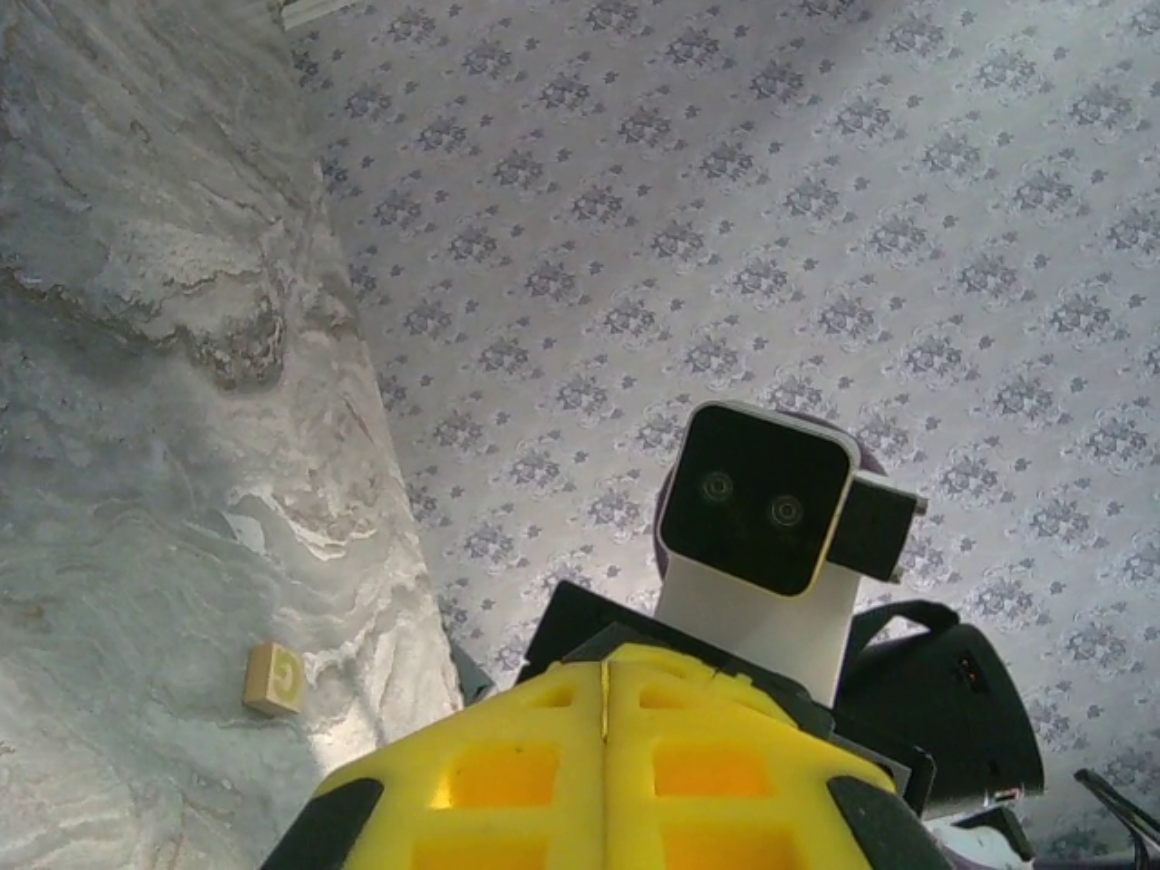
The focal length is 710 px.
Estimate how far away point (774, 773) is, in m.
0.064
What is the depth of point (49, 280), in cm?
31.0
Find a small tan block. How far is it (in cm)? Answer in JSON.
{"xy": [276, 678], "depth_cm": 36.5}
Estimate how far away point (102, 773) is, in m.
0.272
